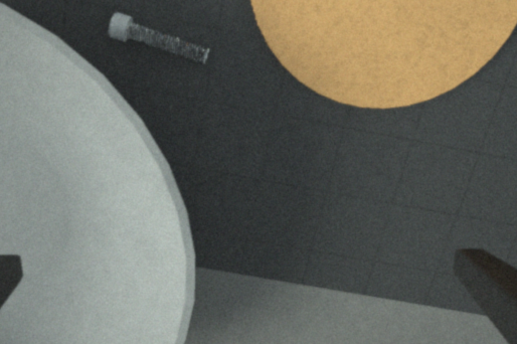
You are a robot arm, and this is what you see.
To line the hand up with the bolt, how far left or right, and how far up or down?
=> 3.1 cm to the left, 5.2 cm up
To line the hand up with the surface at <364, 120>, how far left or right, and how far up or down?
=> 5.1 cm to the right, 1.9 cm up
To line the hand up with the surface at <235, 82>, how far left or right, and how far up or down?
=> 0.1 cm to the left, 3.5 cm up
